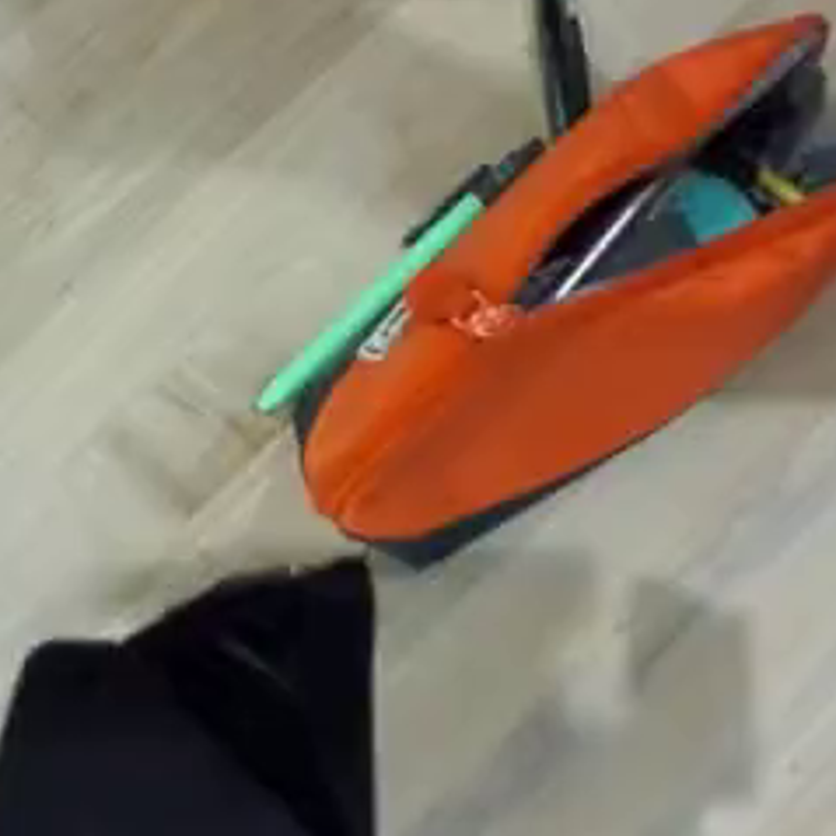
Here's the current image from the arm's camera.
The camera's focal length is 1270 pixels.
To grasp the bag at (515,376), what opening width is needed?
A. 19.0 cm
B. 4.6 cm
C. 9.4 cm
C

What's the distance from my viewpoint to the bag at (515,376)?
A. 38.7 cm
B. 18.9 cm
A

